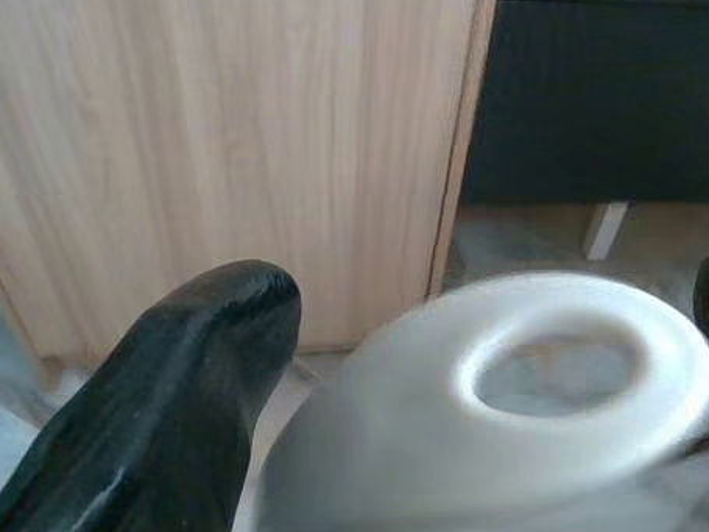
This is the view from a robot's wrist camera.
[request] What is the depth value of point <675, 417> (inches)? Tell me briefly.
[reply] Seen from the camera, point <675, 417> lies at a depth of 3.1 in.
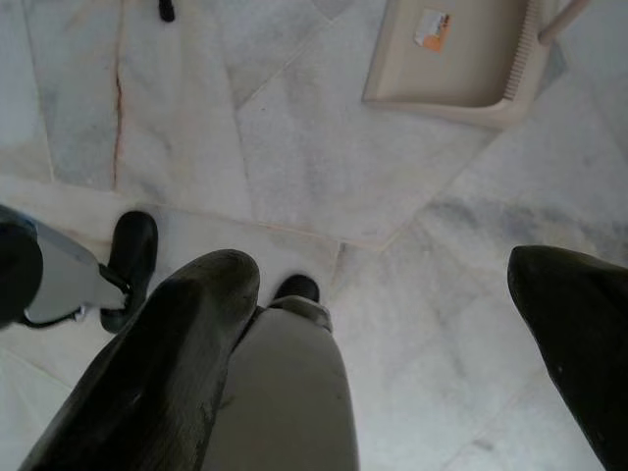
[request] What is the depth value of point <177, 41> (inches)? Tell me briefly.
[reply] Seen from the camera, point <177, 41> lies at a depth of 25.5 in.
